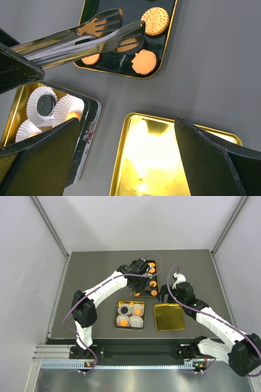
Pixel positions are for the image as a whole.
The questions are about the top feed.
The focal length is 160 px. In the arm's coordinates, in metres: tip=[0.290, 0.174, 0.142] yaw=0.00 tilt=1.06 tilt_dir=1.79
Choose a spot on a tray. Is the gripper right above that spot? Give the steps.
Tray: pixel (161, 43)
Spot straight below the gripper: (154, 122)
Offset right in the picture ≈ 0.016 m
Offset up in the picture ≈ 0.135 m
Picture right, in the arm's axes = (cos(yaw), sin(yaw)) = (cos(0.00), sin(0.00)) = (1.000, 0.000)
Picture up, in the arm's axes = (-sin(yaw), cos(yaw)) = (0.000, 1.000)
Move = offset right · picture right + offset up · picture up = 0.016 · (1.000, 0.000) + 0.135 · (0.000, 1.000) = (0.016, 0.135) m
Goal = tip + move = (0.290, 0.174) + (0.016, 0.135) = (0.306, 0.309) m
Length of the move = √(0.016² + 0.135²) = 0.136 m
Lined up (within 0.02 m)? 0.136 ≥ 0.02, so no
